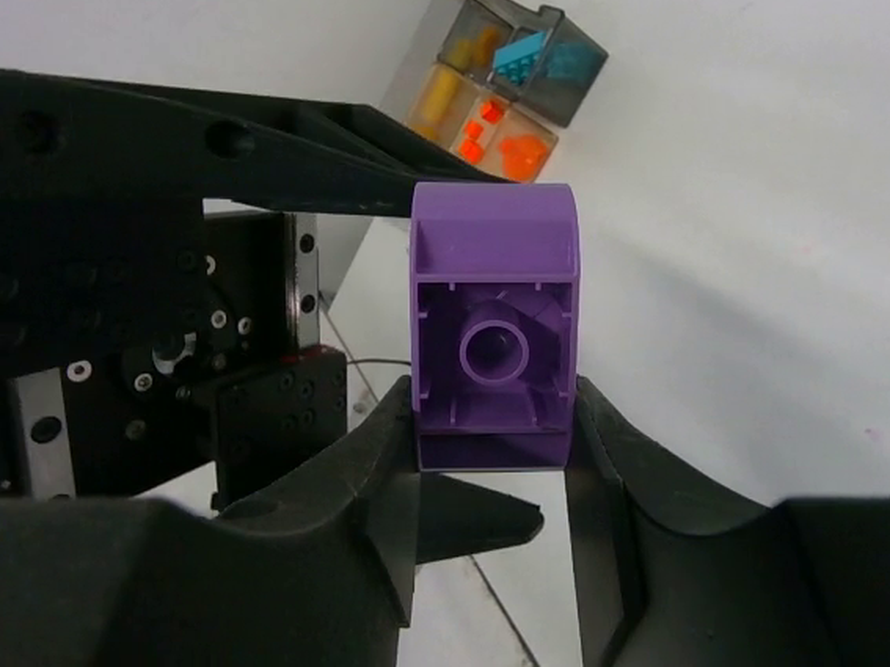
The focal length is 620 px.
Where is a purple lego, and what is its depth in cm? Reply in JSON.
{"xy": [493, 255], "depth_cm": 11.9}
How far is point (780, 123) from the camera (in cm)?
39.3
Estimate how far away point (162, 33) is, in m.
0.646
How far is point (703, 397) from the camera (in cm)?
38.5
